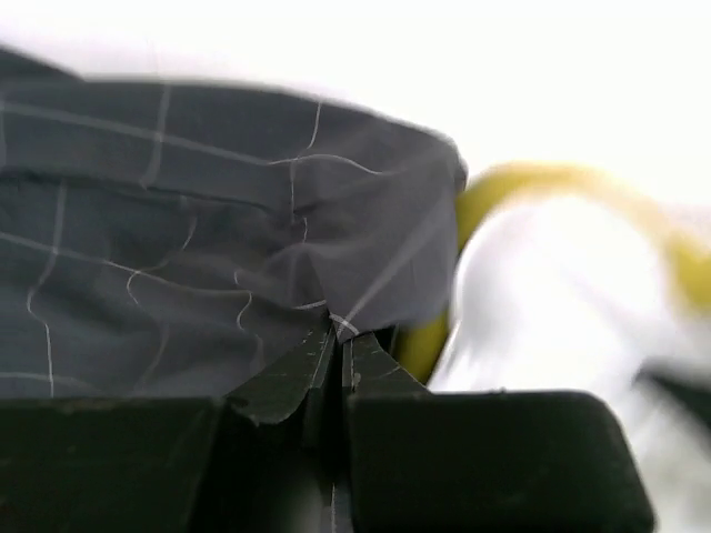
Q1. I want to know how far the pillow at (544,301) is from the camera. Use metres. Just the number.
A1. 0.181

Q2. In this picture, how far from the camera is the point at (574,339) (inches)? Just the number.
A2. 7.3

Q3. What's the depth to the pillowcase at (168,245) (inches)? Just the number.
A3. 8.9

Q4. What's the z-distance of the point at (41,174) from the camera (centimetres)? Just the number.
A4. 22.3

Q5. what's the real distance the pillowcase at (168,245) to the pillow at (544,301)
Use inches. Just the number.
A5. 7.3

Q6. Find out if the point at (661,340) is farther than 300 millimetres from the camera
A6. Nope

